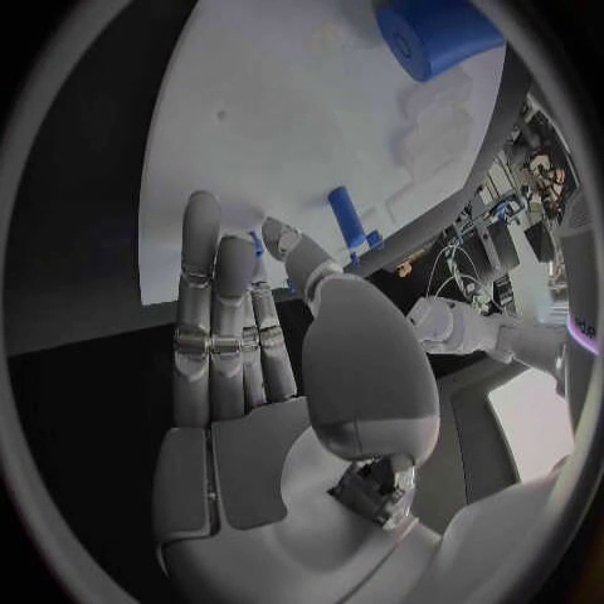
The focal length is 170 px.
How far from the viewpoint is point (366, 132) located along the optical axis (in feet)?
0.29

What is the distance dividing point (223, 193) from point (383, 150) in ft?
0.41

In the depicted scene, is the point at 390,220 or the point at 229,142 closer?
the point at 229,142

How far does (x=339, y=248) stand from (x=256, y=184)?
203 millimetres

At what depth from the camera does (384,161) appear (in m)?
0.12

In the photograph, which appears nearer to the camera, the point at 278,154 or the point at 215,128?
the point at 215,128

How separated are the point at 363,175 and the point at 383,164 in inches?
0.87

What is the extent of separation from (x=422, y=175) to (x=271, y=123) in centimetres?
19.0

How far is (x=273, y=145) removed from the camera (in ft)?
0.26

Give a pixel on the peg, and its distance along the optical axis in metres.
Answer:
(346, 218), 0.118 metres

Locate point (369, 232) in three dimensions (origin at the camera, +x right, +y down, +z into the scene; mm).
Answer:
(118, -91, 255)

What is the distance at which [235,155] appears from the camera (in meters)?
0.08

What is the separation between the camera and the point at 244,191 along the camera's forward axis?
0.10 metres

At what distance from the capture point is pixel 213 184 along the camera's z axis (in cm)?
8.4

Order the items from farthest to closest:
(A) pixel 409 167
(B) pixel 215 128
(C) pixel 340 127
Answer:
(A) pixel 409 167, (C) pixel 340 127, (B) pixel 215 128

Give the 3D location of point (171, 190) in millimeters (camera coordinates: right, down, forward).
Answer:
(-72, -51, 72)

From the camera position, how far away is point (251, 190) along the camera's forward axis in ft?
0.33

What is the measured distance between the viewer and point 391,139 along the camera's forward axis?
0.10 meters
